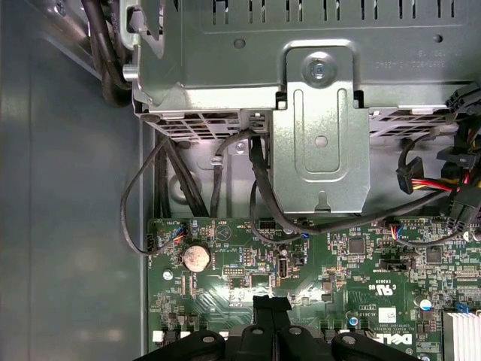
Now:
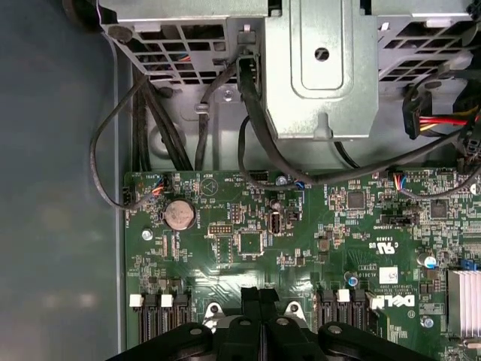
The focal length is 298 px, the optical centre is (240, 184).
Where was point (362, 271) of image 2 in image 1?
[363, 310]
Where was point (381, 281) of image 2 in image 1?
[380, 320]
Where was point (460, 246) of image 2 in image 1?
[454, 289]
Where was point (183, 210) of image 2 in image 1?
[199, 254]
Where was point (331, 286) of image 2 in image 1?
[334, 324]
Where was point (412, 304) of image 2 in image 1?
[409, 342]
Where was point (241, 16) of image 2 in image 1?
[253, 109]
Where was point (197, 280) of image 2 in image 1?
[212, 315]
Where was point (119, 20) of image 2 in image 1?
[150, 111]
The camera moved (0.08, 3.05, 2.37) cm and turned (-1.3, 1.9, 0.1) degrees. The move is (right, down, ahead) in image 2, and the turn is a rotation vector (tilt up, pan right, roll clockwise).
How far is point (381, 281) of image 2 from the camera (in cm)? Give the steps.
Same point in image 1: (380, 320)
Lens distortion: small
Without the rotation = (380, 320) rotated by (1.3, -1.9, -0.1) degrees = (367, 310)
Disparity in y = 310 - 281 = 29 px
Pixels from centre = 310 - 184 = 126 px
Depth = (focal length · move down - pixels from centre · move ahead) / disparity = (298 · 3.05 - 126 · 2.37) / 29 = (908.9 - 298.62) / 29 = 610.28 / 29 = 21.0 cm
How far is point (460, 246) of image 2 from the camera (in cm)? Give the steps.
Same point in image 1: (454, 289)
Lens distortion: small
Without the rotation = (454, 289) rotated by (1.3, -1.9, -0.1) degrees = (438, 279)
Disparity in y = 279 - 246 = 33 px
Pixels from centre = 279 - 184 = 95 px
Depth = (focal length · move down - pixels from centre · move ahead) / disparity = (298 · 3.05 - 95 · 2.37) / 33 = (908.9 - 225.15) / 33 = 683.75 / 33 = 20.7 cm
